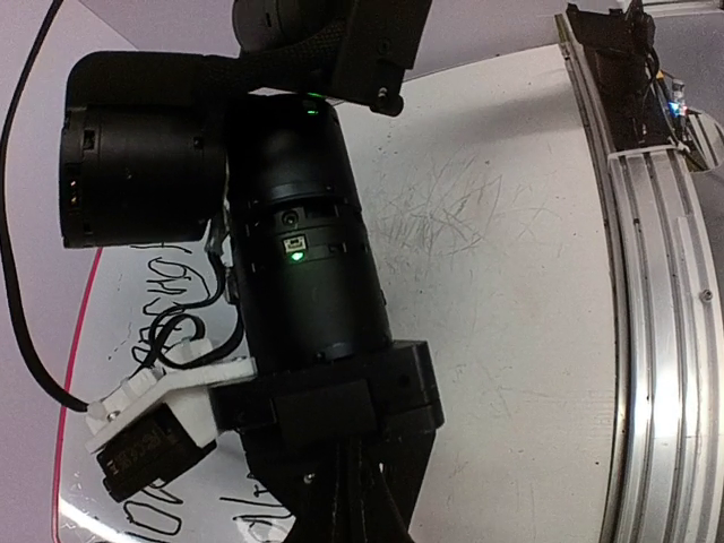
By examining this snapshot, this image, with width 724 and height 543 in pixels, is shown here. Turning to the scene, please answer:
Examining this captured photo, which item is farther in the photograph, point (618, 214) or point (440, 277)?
point (440, 277)

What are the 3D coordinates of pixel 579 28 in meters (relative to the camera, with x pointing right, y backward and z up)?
(0.238, -0.302, 0.247)

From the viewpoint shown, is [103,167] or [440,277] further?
[440,277]

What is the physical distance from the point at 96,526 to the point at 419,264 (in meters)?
0.421

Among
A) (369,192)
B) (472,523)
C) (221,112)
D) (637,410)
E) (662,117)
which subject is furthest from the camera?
(369,192)

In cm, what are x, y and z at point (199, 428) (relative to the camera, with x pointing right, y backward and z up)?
(-5.7, -12.8, -6.1)

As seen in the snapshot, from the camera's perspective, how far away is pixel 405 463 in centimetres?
11.5

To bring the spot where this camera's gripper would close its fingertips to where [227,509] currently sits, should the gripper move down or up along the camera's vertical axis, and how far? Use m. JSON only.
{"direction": "down", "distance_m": 0.148}

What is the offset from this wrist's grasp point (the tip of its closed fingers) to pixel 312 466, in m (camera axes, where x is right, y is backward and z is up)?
(-0.013, -0.021, -0.015)

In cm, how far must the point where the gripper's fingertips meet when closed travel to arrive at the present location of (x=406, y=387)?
2.5

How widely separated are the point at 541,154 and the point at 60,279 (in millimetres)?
756

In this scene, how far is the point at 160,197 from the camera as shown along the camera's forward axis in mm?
107

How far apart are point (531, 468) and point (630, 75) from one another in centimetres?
42.3

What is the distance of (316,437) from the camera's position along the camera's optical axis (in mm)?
100

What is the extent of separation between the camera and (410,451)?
0.374ft

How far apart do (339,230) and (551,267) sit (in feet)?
1.000

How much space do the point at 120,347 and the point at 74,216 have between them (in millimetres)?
261

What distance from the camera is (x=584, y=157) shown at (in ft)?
1.239

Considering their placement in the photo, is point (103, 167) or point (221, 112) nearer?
point (103, 167)

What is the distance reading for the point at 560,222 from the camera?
366mm

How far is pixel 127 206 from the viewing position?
0.103 m

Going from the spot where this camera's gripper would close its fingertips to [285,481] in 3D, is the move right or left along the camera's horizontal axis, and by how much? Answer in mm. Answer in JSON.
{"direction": "left", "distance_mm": 23}

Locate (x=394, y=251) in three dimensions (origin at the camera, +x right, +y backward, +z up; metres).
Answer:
(0.052, -0.474, 0.016)

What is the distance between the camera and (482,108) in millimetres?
496

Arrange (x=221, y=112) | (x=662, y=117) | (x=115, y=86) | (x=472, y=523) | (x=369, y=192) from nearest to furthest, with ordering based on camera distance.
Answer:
(x=115, y=86) < (x=221, y=112) < (x=472, y=523) < (x=662, y=117) < (x=369, y=192)

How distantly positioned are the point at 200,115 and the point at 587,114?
1.525ft

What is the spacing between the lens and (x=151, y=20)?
59.5cm
